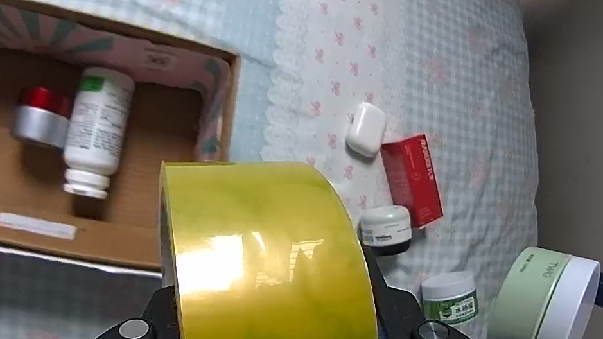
approx. length of the cardboard box at (408, 159): 10.2 cm
farther object (the yellow tape roll at (265, 263) | the cardboard box at (408, 159)): The cardboard box
camera depth of the red-lidded jar at (44, 112): 27.4 cm
range the cardboard box at (408, 159) to the white bottle at (90, 150): 32.3 cm
